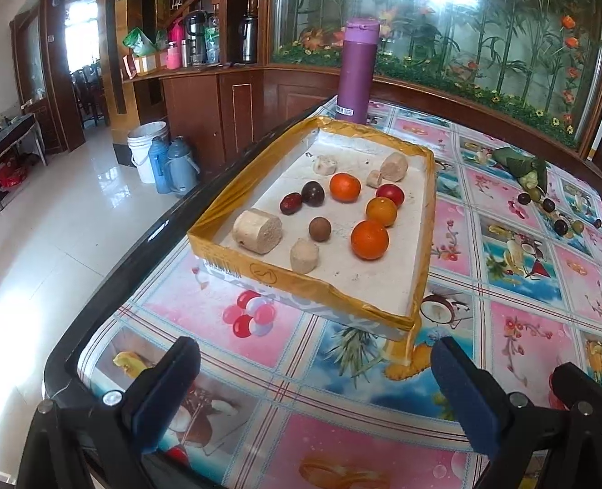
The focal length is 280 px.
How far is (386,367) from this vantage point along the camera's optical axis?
0.18 meters

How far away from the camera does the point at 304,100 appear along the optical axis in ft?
4.37

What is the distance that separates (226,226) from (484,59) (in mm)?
1453

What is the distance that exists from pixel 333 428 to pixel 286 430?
0.094 ft

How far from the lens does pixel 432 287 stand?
233 mm

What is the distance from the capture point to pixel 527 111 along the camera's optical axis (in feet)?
3.09

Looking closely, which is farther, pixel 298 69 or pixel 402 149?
pixel 298 69

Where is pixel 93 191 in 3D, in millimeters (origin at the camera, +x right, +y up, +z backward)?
(-1631, 433, -1728)

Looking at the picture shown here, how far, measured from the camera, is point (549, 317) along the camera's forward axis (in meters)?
0.20

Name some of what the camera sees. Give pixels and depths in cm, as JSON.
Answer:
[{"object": "brown round fruit", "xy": [320, 229], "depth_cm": 25.7}, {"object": "tall purple flask", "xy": [358, 72], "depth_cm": 42.9}]

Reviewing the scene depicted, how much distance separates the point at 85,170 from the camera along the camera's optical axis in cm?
200.9

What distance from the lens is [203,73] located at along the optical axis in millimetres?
1206

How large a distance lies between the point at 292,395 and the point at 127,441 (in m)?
0.13

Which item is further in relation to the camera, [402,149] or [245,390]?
[402,149]

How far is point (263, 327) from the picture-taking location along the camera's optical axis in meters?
0.20

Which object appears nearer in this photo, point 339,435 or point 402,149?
point 339,435

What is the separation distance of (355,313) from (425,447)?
10.6cm

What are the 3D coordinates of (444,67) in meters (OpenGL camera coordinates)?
(0.677, 0.873, -1.022)
